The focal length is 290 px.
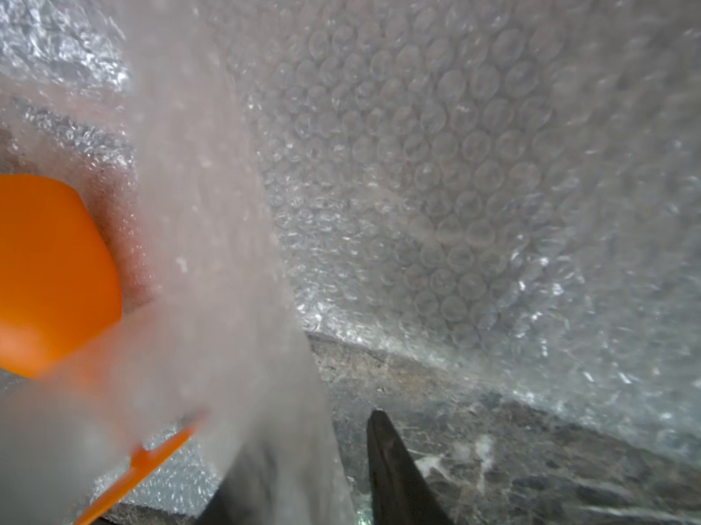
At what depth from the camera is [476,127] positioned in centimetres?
10.3

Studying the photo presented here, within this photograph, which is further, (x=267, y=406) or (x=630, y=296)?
(x=267, y=406)

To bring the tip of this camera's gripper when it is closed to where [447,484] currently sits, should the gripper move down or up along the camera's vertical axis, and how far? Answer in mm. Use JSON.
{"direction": "down", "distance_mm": 49}

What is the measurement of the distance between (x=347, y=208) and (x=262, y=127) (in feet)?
0.166

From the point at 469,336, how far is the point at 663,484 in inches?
3.18

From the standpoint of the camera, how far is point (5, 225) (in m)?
0.133

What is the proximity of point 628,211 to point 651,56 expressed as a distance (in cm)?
3.9

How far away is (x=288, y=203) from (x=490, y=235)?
82mm

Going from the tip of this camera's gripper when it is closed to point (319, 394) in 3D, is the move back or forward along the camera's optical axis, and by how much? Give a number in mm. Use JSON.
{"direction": "forward", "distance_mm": 62}

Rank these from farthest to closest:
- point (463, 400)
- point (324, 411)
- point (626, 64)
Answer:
point (324, 411) > point (463, 400) > point (626, 64)

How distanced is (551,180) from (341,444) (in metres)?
0.148

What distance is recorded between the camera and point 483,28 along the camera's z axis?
0.097m

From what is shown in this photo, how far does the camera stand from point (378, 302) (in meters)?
0.131

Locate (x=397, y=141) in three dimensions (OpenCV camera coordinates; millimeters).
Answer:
(17, -42, 111)

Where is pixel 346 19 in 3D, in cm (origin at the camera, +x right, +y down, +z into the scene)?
(-0.2, -8.3, 10.8)

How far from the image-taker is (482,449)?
137 mm

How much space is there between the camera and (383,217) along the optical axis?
11.9 centimetres

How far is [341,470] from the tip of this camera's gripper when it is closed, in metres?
0.089

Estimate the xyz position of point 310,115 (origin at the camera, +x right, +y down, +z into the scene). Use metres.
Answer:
(-0.017, -0.056, 0.118)

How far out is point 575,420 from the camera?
0.394ft

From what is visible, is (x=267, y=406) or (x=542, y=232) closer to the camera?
(x=542, y=232)

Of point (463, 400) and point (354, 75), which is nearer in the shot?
point (354, 75)

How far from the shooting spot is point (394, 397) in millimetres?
145

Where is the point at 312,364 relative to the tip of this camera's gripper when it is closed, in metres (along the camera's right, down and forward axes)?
(-0.012, 0.000, 0.060)

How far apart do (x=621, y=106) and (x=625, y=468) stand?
0.392 feet

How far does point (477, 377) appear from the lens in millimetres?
127

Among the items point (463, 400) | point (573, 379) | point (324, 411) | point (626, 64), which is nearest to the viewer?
point (626, 64)
